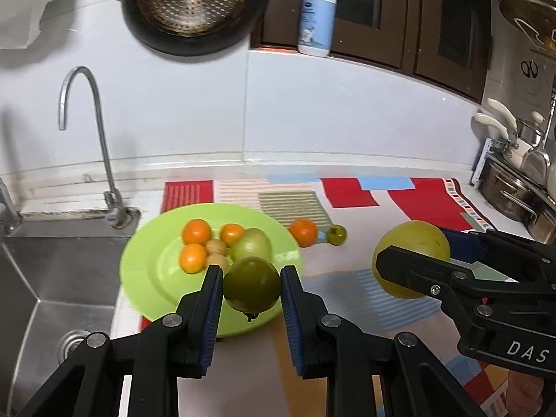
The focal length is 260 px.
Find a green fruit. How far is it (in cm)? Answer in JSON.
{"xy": [250, 288], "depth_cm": 11.1}
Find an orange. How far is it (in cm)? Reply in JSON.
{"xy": [197, 232], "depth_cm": 31.0}
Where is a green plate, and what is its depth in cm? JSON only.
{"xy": [155, 282], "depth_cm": 27.0}
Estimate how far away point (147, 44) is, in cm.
32.1
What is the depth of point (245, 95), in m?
0.407
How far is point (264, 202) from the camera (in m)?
0.438
